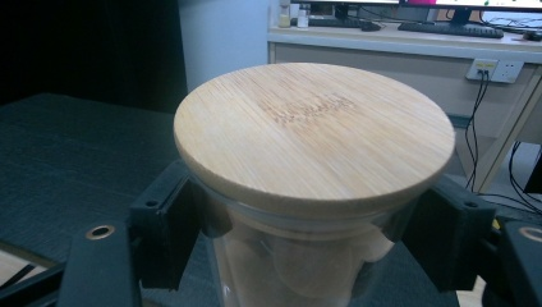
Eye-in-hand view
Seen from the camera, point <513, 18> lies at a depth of 142 centimeters.
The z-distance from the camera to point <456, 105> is 136 centimeters.
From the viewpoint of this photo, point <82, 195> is 23 centimeters away.
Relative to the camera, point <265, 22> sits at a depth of 146 centimeters.
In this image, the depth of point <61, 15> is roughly 122 centimeters.
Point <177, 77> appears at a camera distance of 149 centimeters.
